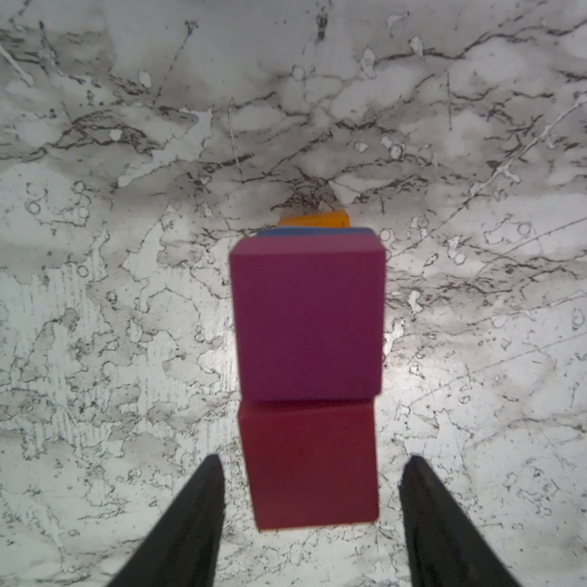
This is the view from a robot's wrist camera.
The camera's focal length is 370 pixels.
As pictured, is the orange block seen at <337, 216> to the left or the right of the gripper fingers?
right
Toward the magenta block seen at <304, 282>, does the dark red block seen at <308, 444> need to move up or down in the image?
up
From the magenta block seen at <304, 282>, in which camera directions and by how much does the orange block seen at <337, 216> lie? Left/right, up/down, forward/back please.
right by 0.012 metres, up by 0.022 metres, forward by 0.077 metres
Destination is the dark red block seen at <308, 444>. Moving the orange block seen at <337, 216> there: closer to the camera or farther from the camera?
closer
